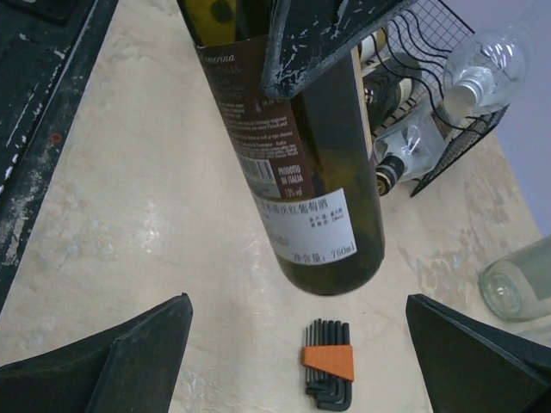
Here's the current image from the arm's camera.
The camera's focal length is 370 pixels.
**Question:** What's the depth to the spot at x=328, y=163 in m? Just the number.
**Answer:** 0.18

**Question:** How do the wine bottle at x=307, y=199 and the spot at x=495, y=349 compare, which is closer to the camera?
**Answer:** spot at x=495, y=349

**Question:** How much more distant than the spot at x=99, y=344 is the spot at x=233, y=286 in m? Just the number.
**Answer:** 0.24

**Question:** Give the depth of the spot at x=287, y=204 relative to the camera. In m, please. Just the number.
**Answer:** 0.19

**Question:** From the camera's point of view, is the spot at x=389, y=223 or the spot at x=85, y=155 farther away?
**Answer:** spot at x=389, y=223

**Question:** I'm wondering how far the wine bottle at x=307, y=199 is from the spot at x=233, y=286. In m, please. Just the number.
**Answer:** 0.17

